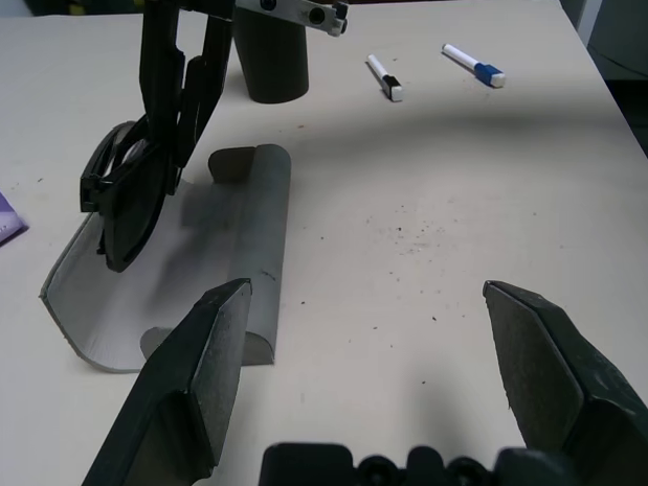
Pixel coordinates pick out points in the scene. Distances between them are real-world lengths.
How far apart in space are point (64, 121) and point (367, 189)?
1.079ft

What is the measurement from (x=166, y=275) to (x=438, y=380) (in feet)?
0.489

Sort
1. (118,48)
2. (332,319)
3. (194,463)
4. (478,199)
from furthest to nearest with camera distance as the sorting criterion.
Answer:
1. (118,48)
2. (478,199)
3. (332,319)
4. (194,463)

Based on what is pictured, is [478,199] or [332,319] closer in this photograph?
[332,319]

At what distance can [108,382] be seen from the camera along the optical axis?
0.181 meters

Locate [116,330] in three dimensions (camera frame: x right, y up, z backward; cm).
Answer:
(-9.8, -4.2, -19.3)

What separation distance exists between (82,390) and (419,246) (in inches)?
6.97

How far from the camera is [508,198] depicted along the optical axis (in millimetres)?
246

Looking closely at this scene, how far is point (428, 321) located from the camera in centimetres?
18.7

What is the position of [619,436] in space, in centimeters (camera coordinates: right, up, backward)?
(5.0, -3.3, -6.7)

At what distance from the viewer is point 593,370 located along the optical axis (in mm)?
75

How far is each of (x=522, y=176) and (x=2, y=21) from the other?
3.340ft

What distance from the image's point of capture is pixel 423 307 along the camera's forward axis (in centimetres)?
19.3

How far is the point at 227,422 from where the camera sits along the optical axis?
0.094 meters

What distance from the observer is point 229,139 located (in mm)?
341

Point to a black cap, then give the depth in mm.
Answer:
[384,76], 377 mm

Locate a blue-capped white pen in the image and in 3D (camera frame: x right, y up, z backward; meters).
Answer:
(473, 64), at (0.144, 0.172, -0.389)

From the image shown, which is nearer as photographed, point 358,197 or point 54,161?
point 358,197

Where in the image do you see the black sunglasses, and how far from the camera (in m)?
(127, 203), 0.163 m

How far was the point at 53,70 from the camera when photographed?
1.765 ft
